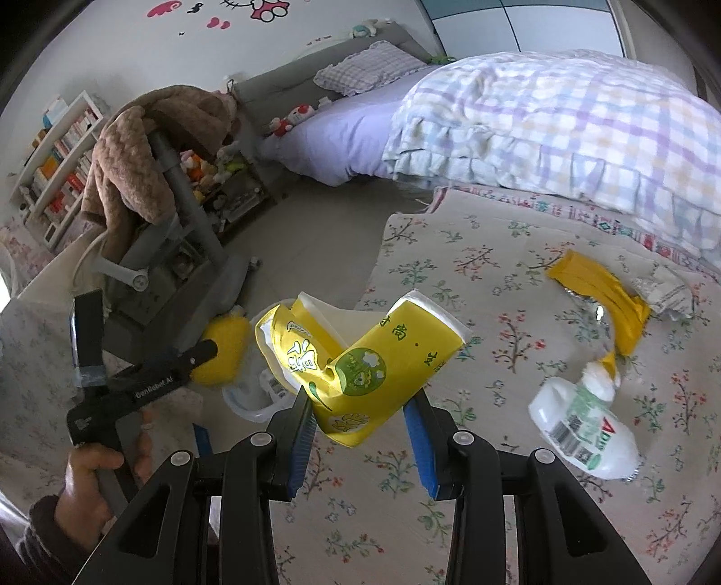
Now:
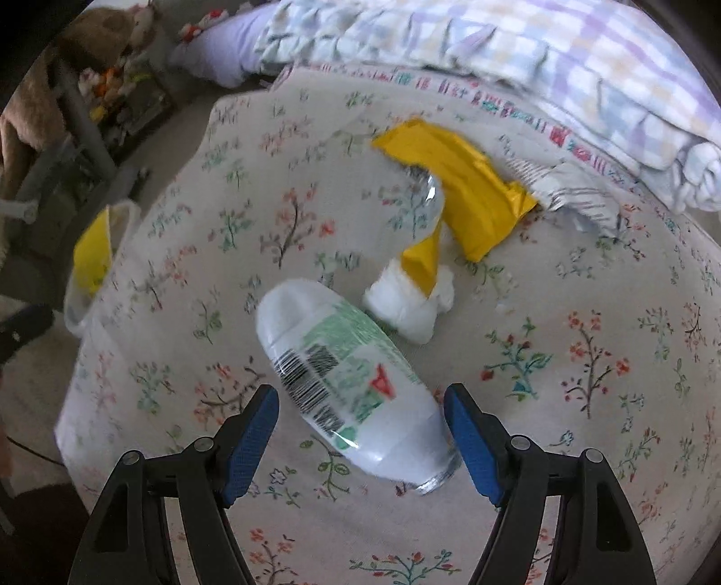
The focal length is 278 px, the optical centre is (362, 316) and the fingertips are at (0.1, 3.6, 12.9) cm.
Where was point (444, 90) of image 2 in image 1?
[573, 215]
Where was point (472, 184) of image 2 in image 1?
[619, 305]
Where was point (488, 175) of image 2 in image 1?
[623, 295]
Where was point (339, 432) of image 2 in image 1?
[590, 460]
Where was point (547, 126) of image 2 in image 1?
[641, 235]
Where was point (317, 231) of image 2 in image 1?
[534, 346]
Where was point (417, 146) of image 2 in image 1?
[584, 279]
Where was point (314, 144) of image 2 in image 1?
[508, 274]
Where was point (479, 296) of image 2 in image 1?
[629, 377]
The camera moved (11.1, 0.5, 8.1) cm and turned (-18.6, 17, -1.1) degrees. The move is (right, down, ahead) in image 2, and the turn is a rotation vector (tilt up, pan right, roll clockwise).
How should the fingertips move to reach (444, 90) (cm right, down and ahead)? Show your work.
In image 1: (573, 215)
Lens distortion: too large to triangulate
Depth ≈ 19.0 cm
Right of the camera ≈ 7.8 cm
Down from the camera ≈ -21.6 cm
Offset = (right, down, depth) − fingertips = (7.8, -21.6, 19.0) − (0.1, 3.6, 12.9) = (7.7, -25.2, 6.1) cm
Between the fingers? no
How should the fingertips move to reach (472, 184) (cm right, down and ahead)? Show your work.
In image 1: (619, 305)
Lens distortion: too large to triangulate
Depth ≈ 13.6 cm
Right of the camera ≈ 6.2 cm
Down from the camera ≈ -7.5 cm
Offset = (right, down, depth) − fingertips = (6.2, -7.5, 13.6) − (0.1, 3.6, 12.9) = (6.1, -11.1, 0.7) cm
Between the fingers? no
